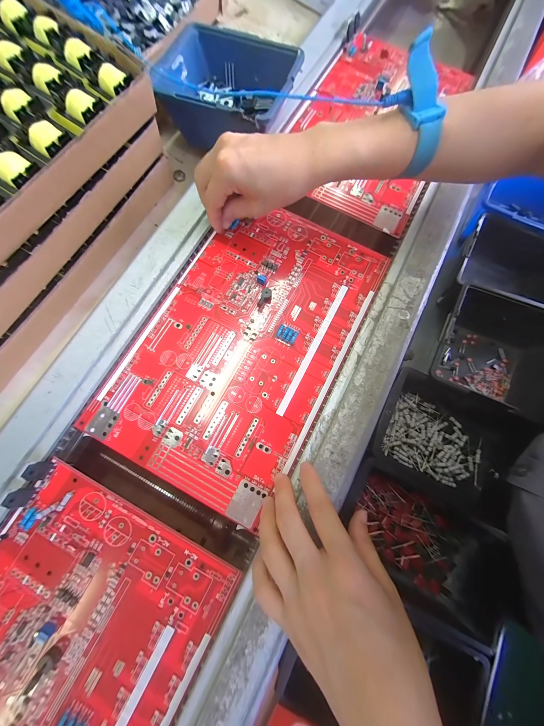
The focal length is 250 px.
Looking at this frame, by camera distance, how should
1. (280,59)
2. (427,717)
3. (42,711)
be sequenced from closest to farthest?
(427,717), (42,711), (280,59)

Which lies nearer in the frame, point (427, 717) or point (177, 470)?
point (427, 717)

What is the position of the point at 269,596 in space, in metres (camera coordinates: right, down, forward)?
(-0.002, 0.162, 0.174)

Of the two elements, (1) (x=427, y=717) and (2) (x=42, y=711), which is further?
(2) (x=42, y=711)

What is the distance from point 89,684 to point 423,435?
0.352 metres

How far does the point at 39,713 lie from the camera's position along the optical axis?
18.1 centimetres

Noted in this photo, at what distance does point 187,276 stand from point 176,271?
0.012 meters

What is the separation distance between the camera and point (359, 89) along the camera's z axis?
35.2 centimetres

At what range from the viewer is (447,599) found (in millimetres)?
240

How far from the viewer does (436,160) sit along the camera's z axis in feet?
0.723

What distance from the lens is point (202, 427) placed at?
24.1 cm

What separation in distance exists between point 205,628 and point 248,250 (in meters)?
0.354

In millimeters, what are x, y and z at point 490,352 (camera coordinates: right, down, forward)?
(265, -13, 303)

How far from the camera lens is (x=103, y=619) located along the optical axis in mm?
198

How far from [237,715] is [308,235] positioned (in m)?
0.421

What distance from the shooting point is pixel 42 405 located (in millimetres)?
227

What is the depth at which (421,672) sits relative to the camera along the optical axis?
0.138 metres

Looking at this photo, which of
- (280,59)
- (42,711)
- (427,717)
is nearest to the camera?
(427,717)

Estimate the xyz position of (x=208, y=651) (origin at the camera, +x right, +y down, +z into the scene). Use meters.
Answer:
(-0.050, 0.228, 0.197)

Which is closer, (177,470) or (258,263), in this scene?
(177,470)

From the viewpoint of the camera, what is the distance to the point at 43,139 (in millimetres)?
183

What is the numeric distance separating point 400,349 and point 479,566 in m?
0.214

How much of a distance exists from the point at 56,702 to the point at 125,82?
0.484 meters
